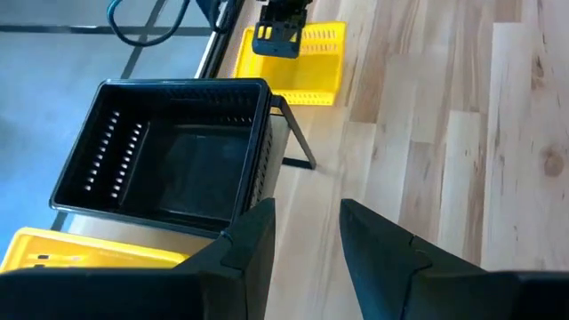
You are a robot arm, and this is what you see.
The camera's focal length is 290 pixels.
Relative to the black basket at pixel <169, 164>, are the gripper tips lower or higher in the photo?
lower

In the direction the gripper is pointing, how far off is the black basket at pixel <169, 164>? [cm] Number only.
15.8

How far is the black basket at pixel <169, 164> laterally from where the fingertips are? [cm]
12.2 left

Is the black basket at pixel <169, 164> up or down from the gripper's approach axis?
down

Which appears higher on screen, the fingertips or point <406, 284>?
the fingertips

